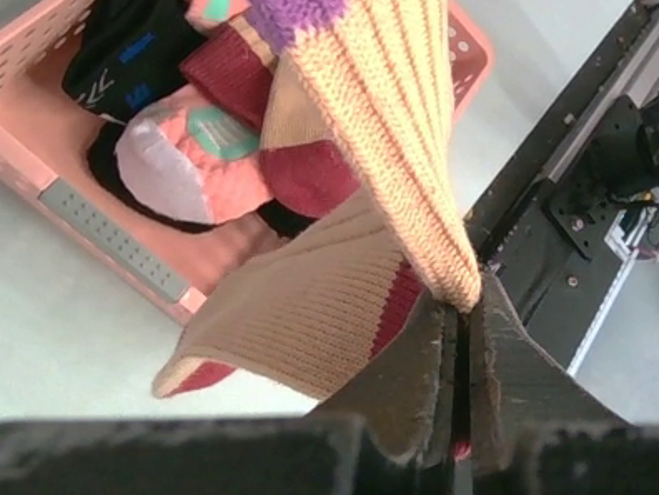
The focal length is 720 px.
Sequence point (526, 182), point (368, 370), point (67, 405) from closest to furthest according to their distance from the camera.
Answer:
point (368, 370)
point (67, 405)
point (526, 182)

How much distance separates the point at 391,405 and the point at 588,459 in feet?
0.169

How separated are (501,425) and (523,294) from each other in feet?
1.771

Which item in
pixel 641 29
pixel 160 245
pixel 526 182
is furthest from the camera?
pixel 641 29

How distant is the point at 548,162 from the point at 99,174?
0.397 metres

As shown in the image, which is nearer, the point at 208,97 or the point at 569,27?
the point at 208,97

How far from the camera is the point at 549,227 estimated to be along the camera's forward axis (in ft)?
2.042

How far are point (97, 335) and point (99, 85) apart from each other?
0.140 meters

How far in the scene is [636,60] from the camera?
0.750m

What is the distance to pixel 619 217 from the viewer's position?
0.665 m

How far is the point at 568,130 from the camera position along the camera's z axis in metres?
0.677

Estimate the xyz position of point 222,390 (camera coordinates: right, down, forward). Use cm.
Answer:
(-6.3, 8.7, 46.7)

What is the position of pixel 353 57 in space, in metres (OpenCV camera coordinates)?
(0.004, -0.026, 0.098)

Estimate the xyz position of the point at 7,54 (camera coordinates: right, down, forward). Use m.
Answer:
(-0.155, -0.096, 0.382)

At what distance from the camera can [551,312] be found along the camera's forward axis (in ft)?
1.971

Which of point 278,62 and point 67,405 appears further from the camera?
point 278,62

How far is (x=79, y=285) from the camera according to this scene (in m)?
0.440

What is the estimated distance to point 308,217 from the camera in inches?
17.53

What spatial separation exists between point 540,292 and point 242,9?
0.334m

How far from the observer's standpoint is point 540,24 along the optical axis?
684mm

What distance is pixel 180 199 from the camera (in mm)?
422

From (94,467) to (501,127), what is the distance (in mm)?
627

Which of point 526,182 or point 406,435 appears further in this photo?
point 526,182
